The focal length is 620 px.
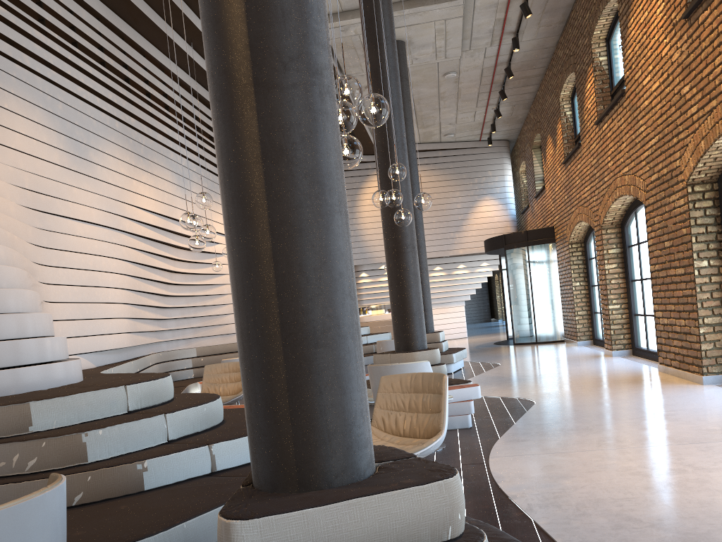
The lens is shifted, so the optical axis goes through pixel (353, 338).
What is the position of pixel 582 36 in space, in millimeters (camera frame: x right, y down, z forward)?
(3865, -5093, 10495)

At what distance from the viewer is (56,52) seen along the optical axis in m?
6.70

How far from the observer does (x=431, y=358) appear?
271 inches

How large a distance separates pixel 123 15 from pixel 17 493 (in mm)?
7291

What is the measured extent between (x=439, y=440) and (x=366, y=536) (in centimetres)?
208

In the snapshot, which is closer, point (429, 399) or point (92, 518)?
point (92, 518)

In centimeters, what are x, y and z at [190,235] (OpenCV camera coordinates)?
(-259, -163, 987)

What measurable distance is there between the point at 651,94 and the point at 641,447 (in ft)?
16.8

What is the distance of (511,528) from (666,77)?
6.14 metres

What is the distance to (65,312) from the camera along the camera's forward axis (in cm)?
633

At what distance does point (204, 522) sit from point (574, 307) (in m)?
12.0

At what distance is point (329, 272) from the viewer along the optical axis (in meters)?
1.74

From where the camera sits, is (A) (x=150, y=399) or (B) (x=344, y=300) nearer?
(B) (x=344, y=300)

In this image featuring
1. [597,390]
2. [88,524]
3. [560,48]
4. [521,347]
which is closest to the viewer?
[88,524]

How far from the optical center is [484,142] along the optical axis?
761 inches

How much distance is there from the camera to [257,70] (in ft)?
5.52

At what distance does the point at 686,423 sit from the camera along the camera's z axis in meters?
5.15

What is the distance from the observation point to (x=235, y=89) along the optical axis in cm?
170

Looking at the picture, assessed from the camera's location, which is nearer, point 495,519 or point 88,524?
point 88,524

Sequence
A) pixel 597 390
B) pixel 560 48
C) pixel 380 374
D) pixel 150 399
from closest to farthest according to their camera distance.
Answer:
pixel 150 399, pixel 380 374, pixel 597 390, pixel 560 48

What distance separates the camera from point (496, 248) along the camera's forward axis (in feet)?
51.9

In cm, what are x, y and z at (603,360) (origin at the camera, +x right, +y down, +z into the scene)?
(409, 37, 1017)

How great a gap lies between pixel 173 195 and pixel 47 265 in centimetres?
345
